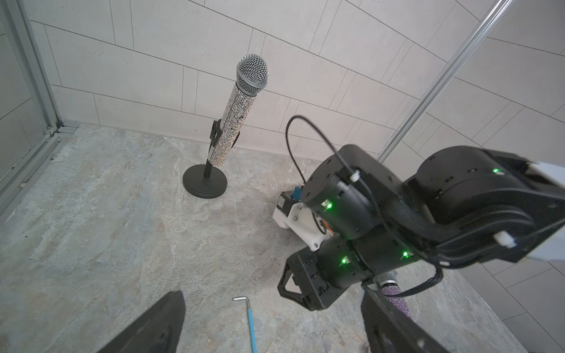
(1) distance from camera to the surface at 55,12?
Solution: 38.2 cm
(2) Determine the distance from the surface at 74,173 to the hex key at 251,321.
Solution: 43.9 cm
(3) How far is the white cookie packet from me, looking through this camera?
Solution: I don't see any white cookie packet in this image.
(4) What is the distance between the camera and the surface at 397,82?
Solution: 68.2 cm
